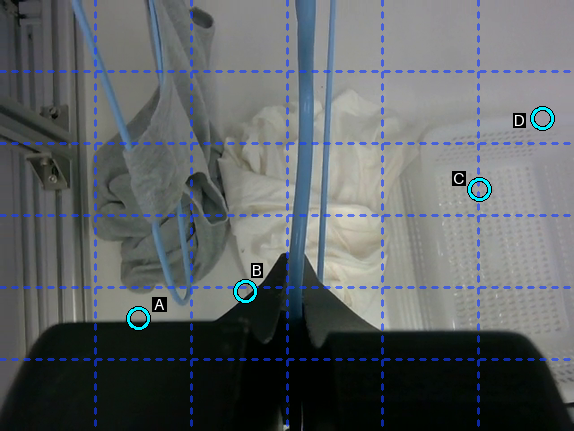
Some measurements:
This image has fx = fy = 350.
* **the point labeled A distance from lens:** 50.1 cm
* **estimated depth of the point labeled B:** 51.2 cm
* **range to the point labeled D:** 45.6 cm
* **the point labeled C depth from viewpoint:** 54.2 cm
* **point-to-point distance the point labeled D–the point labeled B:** 46.7 cm
